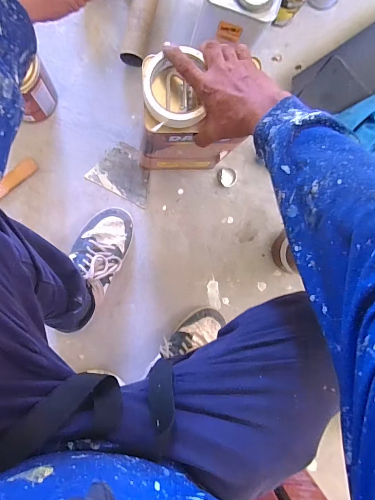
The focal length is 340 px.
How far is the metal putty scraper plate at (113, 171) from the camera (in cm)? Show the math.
Endpoints: (85, 174), (146, 206)
Actual span ≈ 15.0 cm
Apparent span = √((146 - 85)² + (206 - 174)²) = 69 px
Depth = focal length × actual span / apparent span = 340 × 15.0 / 69 = 73.9 cm
